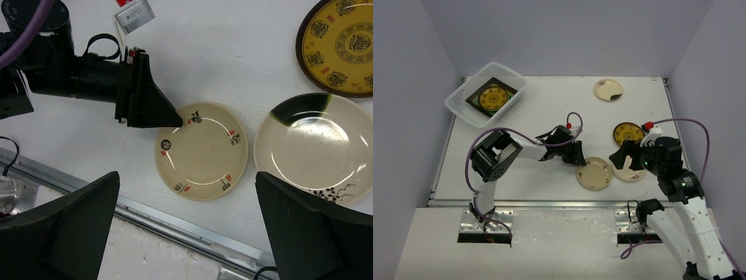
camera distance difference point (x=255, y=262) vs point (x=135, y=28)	5 cm.
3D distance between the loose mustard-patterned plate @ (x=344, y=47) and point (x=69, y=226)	36 cm.
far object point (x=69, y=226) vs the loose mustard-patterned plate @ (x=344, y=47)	The loose mustard-patterned plate @ (x=344, y=47).
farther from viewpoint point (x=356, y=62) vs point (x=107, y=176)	Point (x=356, y=62).
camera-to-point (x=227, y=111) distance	34 cm.
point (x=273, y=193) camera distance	12 cm.
